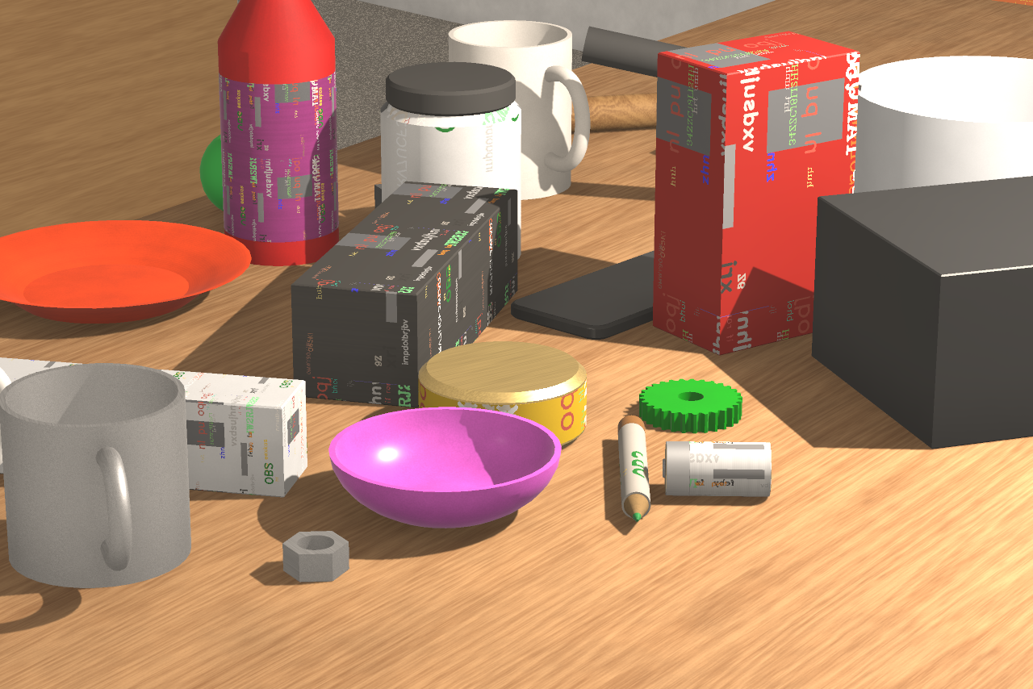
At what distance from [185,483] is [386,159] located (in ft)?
1.414

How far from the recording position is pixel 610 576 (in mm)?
1246

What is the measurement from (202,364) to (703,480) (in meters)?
0.326

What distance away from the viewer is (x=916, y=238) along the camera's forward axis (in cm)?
142.0

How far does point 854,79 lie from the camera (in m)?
1.525

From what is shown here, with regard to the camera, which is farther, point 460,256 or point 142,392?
point 460,256

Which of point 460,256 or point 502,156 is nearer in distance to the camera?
point 460,256

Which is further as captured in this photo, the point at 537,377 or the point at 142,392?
the point at 537,377

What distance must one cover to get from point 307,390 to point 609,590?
0.287 metres

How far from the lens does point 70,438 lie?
47.64 inches

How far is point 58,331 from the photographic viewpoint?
1562mm

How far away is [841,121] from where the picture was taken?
1528 millimetres

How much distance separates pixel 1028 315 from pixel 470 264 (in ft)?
1.027

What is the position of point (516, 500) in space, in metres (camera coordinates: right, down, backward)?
(0.000, 0.072, -1.277)

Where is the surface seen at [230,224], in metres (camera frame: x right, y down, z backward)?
(-0.173, -0.073, -1.685)

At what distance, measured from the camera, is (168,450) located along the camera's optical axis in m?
1.234

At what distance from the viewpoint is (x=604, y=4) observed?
5.618m

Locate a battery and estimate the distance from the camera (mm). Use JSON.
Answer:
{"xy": [717, 469], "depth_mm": 1320}
